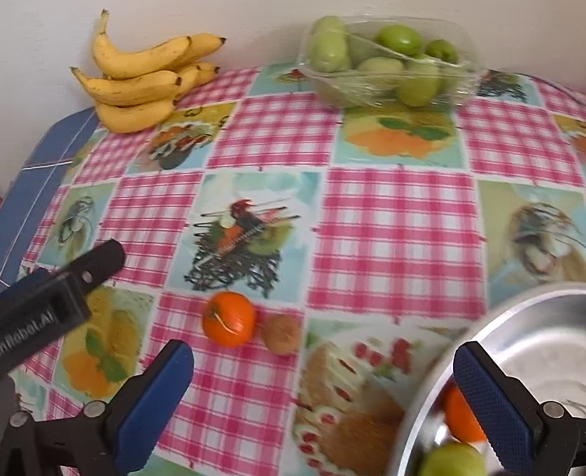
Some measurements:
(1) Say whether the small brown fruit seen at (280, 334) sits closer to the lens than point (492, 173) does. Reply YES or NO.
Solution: YES.
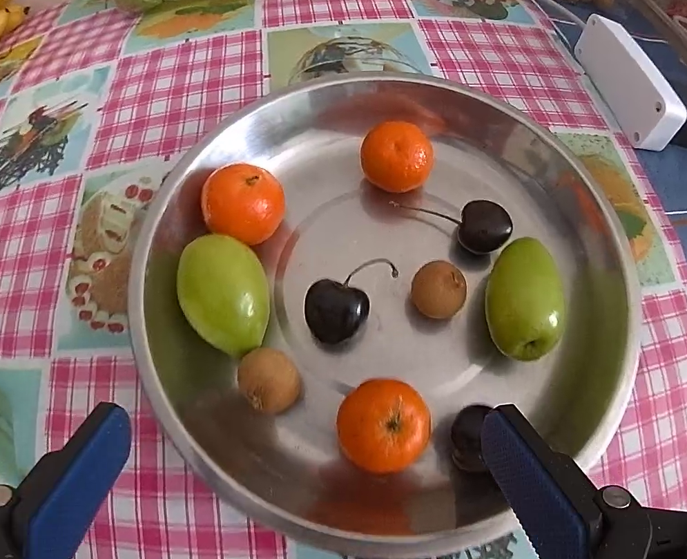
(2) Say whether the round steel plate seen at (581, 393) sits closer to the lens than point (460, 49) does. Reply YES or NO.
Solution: YES.
